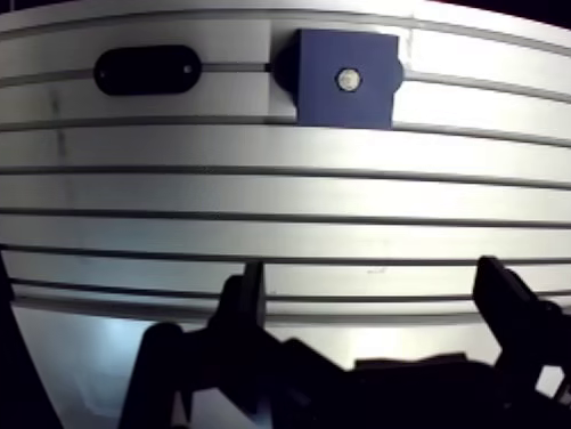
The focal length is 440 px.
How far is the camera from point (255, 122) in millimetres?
407

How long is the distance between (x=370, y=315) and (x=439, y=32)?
32.0 centimetres

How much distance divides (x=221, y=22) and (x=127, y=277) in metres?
0.298

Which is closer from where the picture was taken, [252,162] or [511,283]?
[511,283]

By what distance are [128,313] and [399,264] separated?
323 mm

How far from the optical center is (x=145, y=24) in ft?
1.185

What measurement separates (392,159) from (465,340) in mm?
261

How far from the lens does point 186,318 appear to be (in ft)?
1.623

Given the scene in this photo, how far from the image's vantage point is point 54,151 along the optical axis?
1.352 feet

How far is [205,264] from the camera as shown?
18.44 inches

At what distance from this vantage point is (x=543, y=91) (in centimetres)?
38.6

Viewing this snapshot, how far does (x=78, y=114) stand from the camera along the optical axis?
0.396m

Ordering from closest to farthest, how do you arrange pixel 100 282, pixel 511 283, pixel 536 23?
pixel 511 283, pixel 536 23, pixel 100 282

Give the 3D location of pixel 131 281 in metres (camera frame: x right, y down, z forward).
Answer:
(-0.178, 0.076, 0.479)

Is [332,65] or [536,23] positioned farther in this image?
[536,23]

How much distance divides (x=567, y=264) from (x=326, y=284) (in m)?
0.312

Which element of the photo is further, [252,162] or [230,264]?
[230,264]

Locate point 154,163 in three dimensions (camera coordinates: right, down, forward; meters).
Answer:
(-0.130, -0.050, 0.420)

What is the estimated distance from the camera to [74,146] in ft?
1.346

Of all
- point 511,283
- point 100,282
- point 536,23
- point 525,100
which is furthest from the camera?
point 100,282

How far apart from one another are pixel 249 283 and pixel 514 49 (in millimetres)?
370

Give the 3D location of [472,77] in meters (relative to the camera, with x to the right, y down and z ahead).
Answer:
(0.178, -0.132, 0.377)

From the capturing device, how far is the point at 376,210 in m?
0.440
